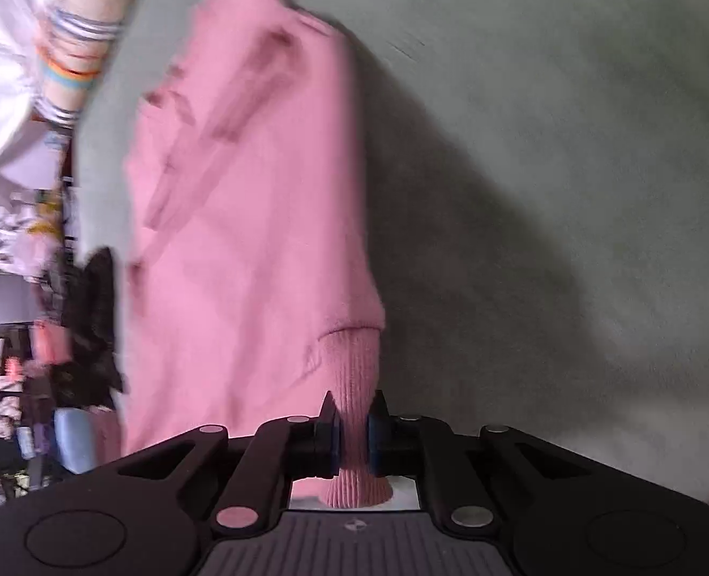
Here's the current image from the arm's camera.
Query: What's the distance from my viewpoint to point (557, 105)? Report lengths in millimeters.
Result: about 168 millimeters
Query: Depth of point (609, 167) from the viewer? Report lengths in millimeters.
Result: about 153 millimeters
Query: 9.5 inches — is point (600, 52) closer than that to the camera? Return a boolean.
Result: true
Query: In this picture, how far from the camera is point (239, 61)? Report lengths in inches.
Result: about 13.1 inches
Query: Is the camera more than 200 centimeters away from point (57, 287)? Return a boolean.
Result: false
